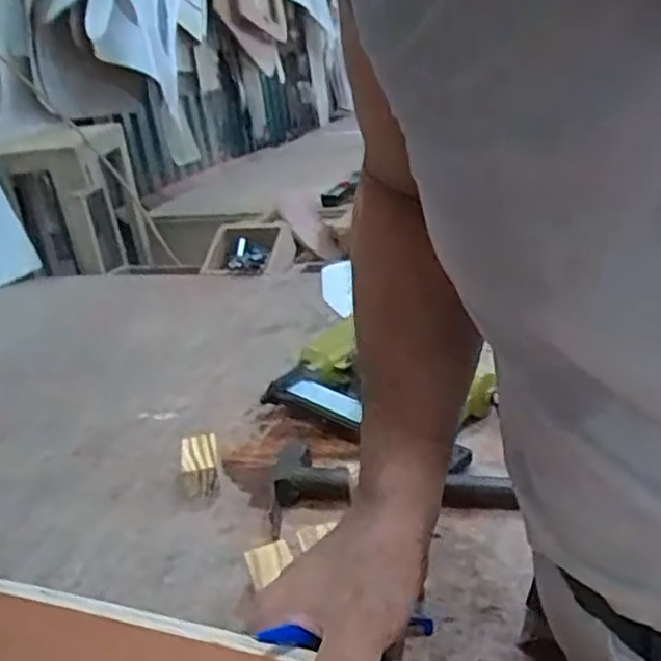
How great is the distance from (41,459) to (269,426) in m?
0.294

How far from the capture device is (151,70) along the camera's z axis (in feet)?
6.795

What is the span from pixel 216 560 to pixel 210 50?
8.028ft

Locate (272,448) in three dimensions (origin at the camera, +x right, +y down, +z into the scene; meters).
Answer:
(-0.070, 0.144, 0.858)

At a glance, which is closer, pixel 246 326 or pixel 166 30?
pixel 246 326

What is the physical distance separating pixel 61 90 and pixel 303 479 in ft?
5.197

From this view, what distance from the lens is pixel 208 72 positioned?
272.5cm

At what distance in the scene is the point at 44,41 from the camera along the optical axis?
5.988 feet

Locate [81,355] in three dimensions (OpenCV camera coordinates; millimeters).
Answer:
(-515, 53, 1458)

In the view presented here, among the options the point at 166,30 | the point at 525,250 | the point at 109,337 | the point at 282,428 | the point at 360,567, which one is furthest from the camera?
the point at 166,30

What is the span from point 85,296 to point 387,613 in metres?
1.441

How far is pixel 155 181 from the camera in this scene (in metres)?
2.607

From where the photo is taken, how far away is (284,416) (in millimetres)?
903

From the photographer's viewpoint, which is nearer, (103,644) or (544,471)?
(544,471)

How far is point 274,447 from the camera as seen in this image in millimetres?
858

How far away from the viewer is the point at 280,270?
1.563 meters

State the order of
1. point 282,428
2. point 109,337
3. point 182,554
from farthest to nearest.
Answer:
1. point 109,337
2. point 282,428
3. point 182,554

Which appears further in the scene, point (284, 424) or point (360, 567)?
point (284, 424)

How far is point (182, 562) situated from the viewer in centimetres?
67.5

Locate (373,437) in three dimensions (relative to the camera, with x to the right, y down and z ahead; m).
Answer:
(0.025, 0.061, 0.405)

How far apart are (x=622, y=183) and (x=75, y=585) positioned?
637 millimetres

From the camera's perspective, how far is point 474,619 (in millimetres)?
566

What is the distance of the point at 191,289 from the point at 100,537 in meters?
0.878
